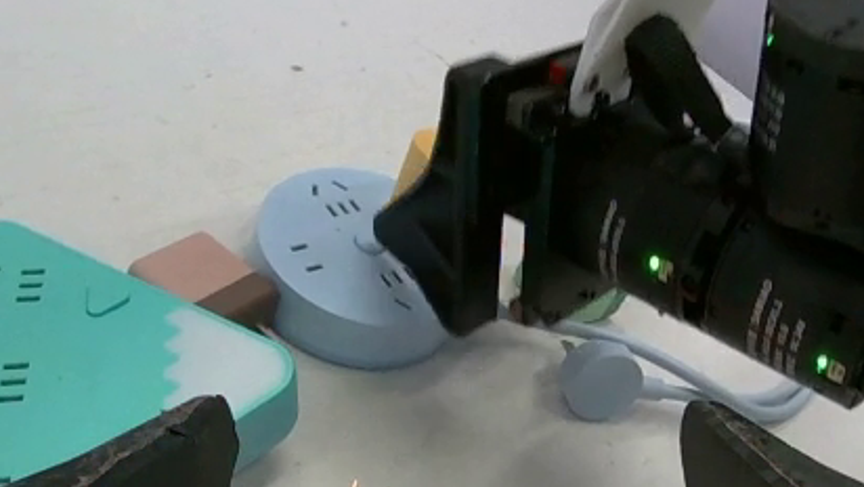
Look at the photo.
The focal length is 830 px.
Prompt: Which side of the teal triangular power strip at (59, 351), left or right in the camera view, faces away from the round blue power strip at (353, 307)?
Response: left

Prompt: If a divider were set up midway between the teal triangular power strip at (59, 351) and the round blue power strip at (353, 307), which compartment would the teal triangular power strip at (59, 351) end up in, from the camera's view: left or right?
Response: left

